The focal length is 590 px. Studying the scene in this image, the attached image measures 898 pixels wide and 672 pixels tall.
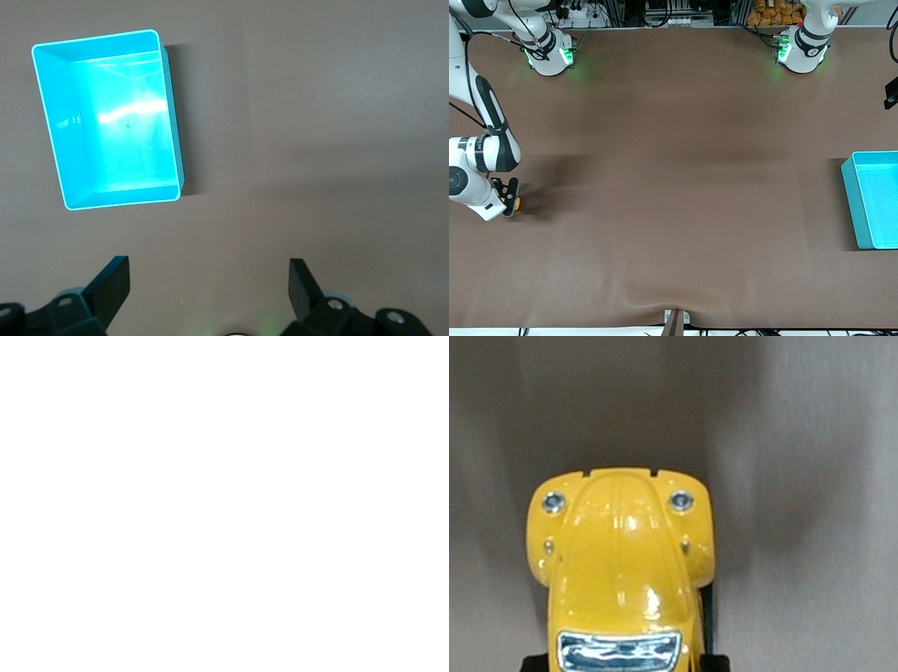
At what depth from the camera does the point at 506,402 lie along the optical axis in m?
0.15

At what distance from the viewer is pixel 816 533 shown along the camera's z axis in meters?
0.17

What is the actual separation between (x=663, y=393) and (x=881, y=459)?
6.0 cm

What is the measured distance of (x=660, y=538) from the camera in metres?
0.14

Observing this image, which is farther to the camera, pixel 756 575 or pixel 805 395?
pixel 756 575

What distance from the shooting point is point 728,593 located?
6.86 inches

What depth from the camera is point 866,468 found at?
0.511ft

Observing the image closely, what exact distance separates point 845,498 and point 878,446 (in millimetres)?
17

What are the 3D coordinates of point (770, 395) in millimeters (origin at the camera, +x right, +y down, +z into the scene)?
(25, -28, 149)

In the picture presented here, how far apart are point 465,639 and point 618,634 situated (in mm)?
77

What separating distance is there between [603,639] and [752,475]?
5.9 centimetres

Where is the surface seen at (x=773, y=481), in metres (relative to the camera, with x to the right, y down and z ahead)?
(0.027, -0.006, 0.159)

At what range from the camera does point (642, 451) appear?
6.21 inches

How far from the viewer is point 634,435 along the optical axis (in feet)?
0.51

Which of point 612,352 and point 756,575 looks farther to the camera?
point 756,575

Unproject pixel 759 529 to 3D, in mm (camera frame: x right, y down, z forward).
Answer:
(24, 7, 165)

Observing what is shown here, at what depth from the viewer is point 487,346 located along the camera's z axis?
14.8 centimetres

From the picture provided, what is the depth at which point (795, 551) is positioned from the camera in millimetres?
167

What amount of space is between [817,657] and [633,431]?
0.292 feet

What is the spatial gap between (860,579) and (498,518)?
4.11 inches
